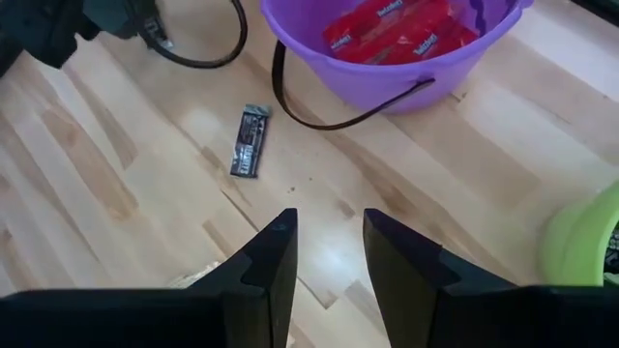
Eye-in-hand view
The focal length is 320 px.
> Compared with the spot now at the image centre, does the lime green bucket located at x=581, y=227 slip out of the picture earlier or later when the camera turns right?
later
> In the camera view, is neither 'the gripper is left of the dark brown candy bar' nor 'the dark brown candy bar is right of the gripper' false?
no
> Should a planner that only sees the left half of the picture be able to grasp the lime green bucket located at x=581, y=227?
no
